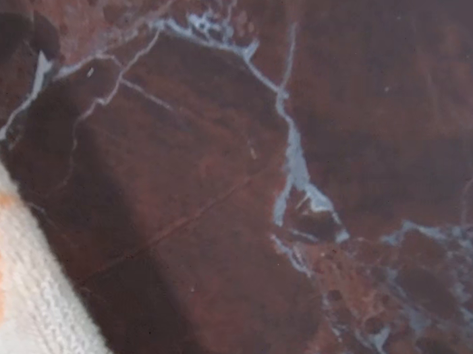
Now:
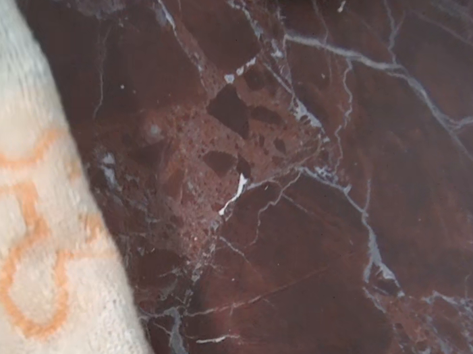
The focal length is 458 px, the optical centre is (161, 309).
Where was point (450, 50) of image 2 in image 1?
out of view
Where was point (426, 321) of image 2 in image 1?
[385, 278]
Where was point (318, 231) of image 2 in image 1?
[189, 142]
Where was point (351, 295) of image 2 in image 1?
[248, 253]
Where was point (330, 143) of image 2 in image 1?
out of view
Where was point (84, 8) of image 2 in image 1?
out of view
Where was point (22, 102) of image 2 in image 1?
moved
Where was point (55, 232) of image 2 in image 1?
moved
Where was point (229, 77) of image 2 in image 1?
out of view
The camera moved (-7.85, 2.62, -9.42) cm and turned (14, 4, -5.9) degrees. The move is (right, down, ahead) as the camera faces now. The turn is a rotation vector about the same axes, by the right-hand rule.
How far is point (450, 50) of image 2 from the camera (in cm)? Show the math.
Match in image 1: out of view, so can't triangulate
Depth ≈ 31.0 cm
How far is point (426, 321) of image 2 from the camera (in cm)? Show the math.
Match in image 1: (385, 278)
Lens distortion: small
Corrected for the turn = (385, 278) rotated by (-14, -4, 5.9) degrees = (347, 411)
Parallax in y = 411 - 321 = 90 px
Pixels from centre = 411 - 309 = 102 px
Depth = (focal length × move down - pixels from centre × move ahead) / parallax = (458 × 2.62 - 102 × (-9.42)) / 90 = (1199.96 - (-960.84)) / 90 = 2160.8 / 90 = 24.0 cm
